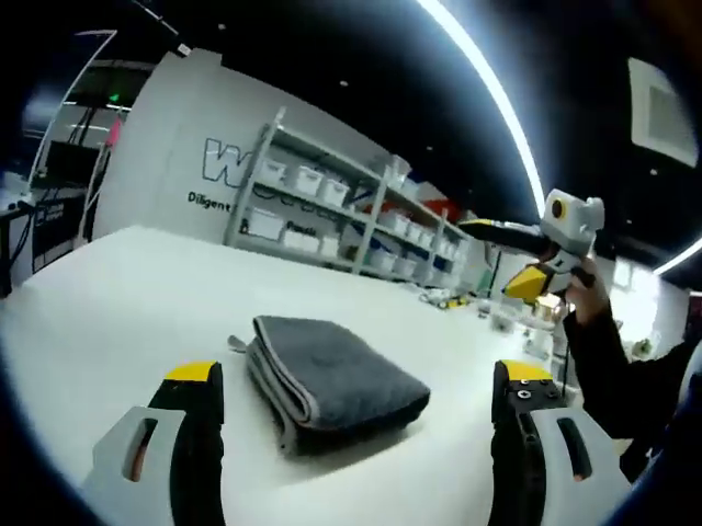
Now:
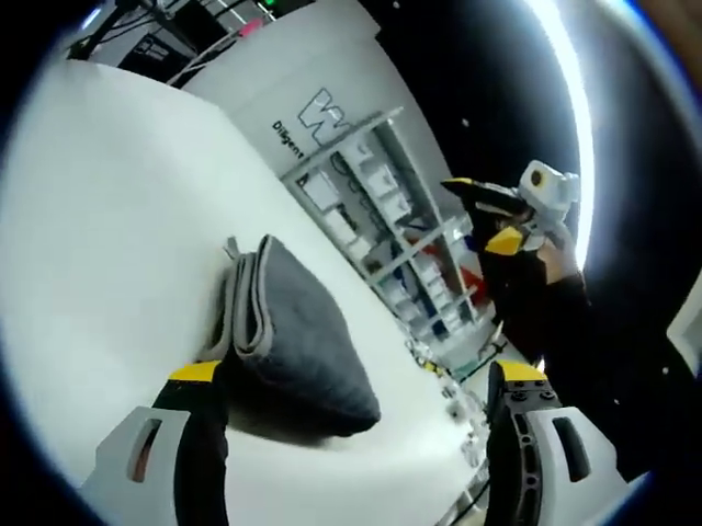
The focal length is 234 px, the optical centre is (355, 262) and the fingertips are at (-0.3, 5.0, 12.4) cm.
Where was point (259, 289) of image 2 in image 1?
[281, 369]
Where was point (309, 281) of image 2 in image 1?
[308, 324]
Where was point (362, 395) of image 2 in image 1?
[403, 386]
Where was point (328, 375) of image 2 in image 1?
[368, 396]
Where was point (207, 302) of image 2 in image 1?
[254, 400]
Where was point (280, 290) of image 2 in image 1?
[295, 357]
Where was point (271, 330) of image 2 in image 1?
[311, 396]
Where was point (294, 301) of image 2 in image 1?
[310, 356]
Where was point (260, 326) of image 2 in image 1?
[302, 398]
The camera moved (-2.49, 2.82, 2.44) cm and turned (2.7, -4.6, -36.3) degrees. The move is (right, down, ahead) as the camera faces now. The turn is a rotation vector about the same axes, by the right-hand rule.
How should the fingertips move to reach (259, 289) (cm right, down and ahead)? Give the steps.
In image 1: (281, 369)
Lens distortion: too large to triangulate
Depth ~ 16.0 cm
Right of the camera ~ -7.0 cm
Down from the camera ~ 2.0 cm
Offset = (right, down, depth) - fingertips = (-7.0, 2.0, 16.0) - (-0.3, 5.0, 12.4) = (-6.7, -3.0, 3.6) cm
Would the fingertips close on that exact spot? no
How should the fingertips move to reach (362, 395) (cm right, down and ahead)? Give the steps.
In image 1: (403, 386)
Lens distortion: too large to triangulate
Depth ~ 17.6 cm
Right of the camera ~ 0.6 cm
Down from the camera ~ 11.3 cm
Offset = (right, down, depth) - fingertips = (0.6, 11.3, 17.6) - (-0.3, 5.0, 12.4) = (0.9, 6.3, 5.2) cm
Would the fingertips close on that exact spot? no
